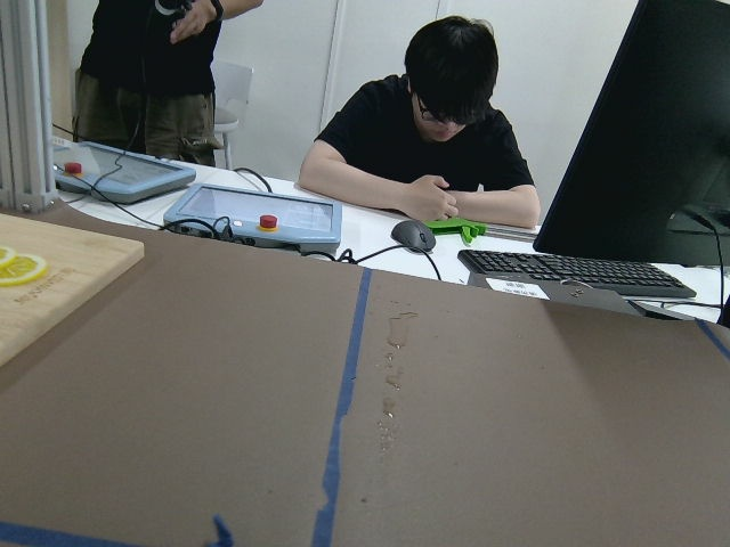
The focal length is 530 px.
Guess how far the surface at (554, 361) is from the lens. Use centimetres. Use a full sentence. The surface at (554, 361) has a depth from the camera of 49.8 centimetres.
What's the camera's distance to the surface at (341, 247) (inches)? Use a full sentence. The surface at (341, 247) has a depth from the camera of 37.1 inches.
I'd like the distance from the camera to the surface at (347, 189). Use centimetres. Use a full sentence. The depth of the surface at (347, 189) is 117.3 centimetres.
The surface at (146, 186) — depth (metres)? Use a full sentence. The surface at (146, 186) is at a depth of 0.983 metres.
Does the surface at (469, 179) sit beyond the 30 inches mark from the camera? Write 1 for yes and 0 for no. 1
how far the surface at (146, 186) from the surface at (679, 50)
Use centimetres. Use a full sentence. A straight line from the surface at (146, 186) to the surface at (679, 50) would be 85.9 centimetres long.
